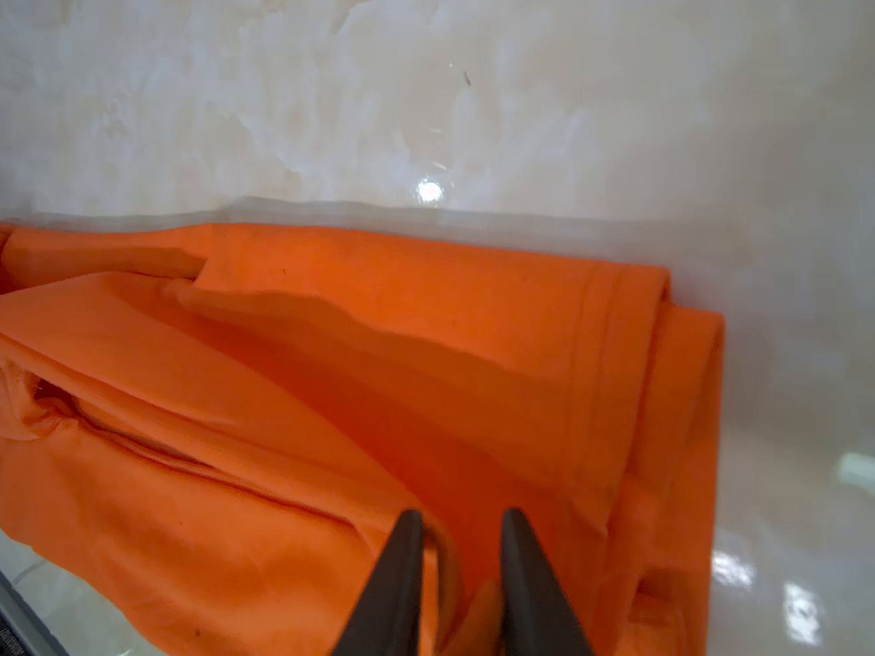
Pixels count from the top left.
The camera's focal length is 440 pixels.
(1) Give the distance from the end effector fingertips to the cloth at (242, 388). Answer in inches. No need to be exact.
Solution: 4 inches.
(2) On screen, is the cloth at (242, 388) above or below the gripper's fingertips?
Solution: Above.
